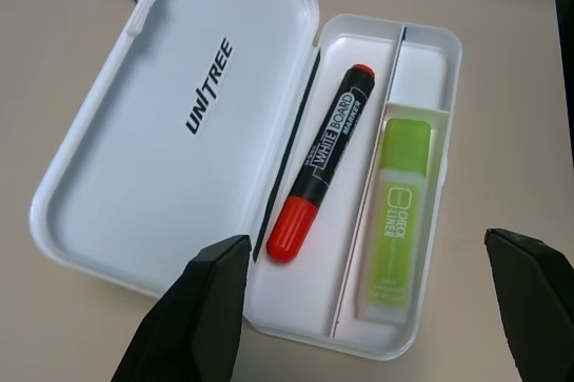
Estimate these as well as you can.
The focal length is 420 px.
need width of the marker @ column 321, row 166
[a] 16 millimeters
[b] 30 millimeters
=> a
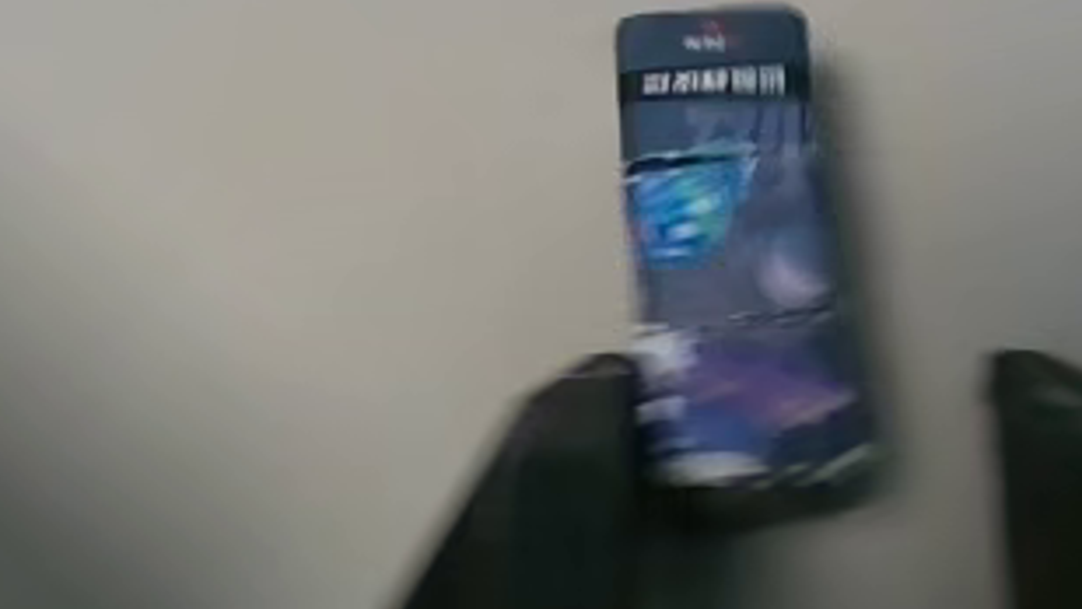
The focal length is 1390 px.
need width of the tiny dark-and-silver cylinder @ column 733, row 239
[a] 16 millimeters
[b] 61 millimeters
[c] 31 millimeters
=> a
